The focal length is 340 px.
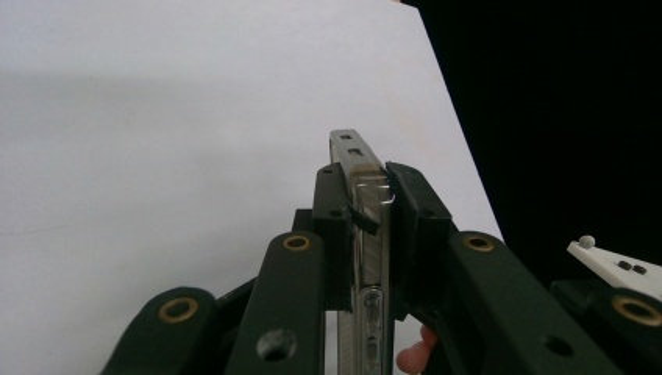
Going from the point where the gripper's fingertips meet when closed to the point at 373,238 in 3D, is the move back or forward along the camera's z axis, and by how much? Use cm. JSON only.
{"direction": "back", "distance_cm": 2.6}

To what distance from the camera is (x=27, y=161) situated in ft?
0.508

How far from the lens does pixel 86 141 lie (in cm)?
17.2

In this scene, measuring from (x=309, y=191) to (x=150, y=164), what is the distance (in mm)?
112

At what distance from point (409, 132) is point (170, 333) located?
13.80 inches

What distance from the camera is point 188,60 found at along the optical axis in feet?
0.723

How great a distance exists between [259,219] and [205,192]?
1.57 inches

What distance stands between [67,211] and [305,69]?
0.201 meters

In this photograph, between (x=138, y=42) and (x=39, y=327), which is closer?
(x=39, y=327)

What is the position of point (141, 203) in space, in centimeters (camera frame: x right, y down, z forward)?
(-10.2, 0.9, 18.2)

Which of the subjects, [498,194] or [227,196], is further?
[498,194]

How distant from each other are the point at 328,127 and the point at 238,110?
84 millimetres

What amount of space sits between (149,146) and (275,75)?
4.55 inches

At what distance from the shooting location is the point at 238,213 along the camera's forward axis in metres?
0.217

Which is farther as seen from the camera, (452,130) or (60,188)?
(452,130)

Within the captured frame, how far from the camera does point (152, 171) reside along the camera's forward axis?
18.9 centimetres

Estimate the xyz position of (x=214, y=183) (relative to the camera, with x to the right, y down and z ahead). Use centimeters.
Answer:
(-7.3, -0.3, 21.2)

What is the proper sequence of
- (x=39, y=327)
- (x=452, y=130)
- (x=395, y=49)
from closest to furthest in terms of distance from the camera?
(x=39, y=327), (x=395, y=49), (x=452, y=130)

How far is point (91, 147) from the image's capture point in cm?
17.3

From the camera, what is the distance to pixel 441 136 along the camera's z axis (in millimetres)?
414

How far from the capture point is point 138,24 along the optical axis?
204 mm

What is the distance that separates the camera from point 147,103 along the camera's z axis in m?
0.196

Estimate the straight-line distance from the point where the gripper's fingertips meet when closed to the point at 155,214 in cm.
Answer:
12.9

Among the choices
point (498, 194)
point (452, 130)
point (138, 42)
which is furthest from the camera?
point (498, 194)

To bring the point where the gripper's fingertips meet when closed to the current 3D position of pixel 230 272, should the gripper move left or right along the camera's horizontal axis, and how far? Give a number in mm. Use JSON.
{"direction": "left", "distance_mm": 71}

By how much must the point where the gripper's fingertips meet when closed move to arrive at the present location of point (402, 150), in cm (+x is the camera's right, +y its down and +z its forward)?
(6.4, -4.1, 24.3)

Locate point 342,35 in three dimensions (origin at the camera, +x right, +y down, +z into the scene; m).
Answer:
(0.012, -0.152, 0.337)
